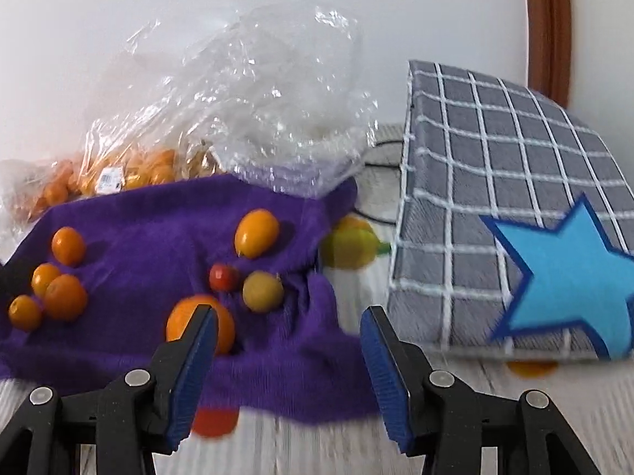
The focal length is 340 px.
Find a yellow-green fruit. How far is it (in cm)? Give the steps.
Location: (262, 288)
Endpoints: (242, 292), (284, 292)
Apparent size = 284 - 242 = 42 px
Real size ~ 2.8 cm
Distance from the camera = focal length * real size / apparent size = 340 * 2.8 / 42 = 22.7 cm
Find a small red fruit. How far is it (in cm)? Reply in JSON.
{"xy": [223, 275], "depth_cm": 23.5}
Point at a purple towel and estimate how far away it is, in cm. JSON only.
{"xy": [156, 243], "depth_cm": 30.9}
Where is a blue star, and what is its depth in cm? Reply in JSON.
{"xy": [577, 280], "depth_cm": 16.4}
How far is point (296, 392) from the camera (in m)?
0.154
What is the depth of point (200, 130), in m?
0.379
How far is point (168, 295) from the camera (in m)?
0.249
